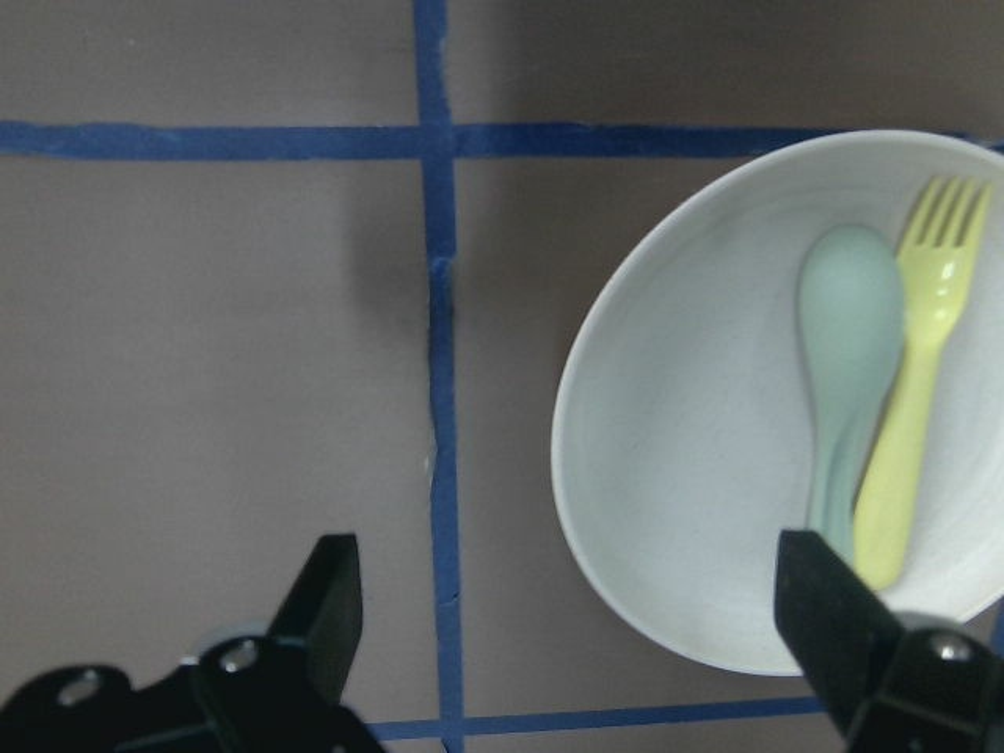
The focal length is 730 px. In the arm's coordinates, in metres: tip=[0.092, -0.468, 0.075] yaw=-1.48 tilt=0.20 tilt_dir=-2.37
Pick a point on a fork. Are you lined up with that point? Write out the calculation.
Fork: at (938, 247)
Spot straight below the gripper: (516, 380)
Error right in the picture ≈ 0.141 m
Error up in the picture ≈ 0.043 m
Picture right, in the arm's axes = (cos(yaw), sin(yaw)) = (cos(-1.48), sin(-1.48)) = (0.091, -0.996)
Picture up, in the arm's axes = (-sin(yaw), cos(yaw)) = (0.996, 0.091)
Move = error right * picture right + error up * picture up = 0.141 * (0.091, -0.996) + 0.043 * (0.996, 0.091) = (0.056, -0.137) m
New position = tip + move = (0.092, -0.468) + (0.056, -0.137) = (0.148, -0.605) m
Distance to move = sqrt(0.056^2 + (-0.137)^2) = 0.148 m
Lined up (within 0.02 m)? 0.148 >= 0.02, so no
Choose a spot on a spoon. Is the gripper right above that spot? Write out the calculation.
Spoon: at (849, 286)
Spot straight below the gripper: (516, 380)
Error right in the picture ≈ 0.116 m
Error up in the picture ≈ 0.030 m
Picture right, in the arm's axes = (cos(yaw), sin(yaw)) = (cos(-1.48), sin(-1.48)) = (0.091, -0.996)
Picture up, in the arm's axes = (-sin(yaw), cos(yaw)) = (0.996, 0.091)
Move = error right * picture right + error up * picture up = 0.116 * (0.091, -0.996) + 0.030 * (0.996, 0.091) = (0.040, -0.113) m
New position = tip + move = (0.092, -0.468) + (0.040, -0.113) = (0.132, -0.581) m
Distance to move = sqrt(0.040^2 + (-0.113)^2) = 0.120 m
Lined up (within 0.02 m)? 0.120 >= 0.02, so no
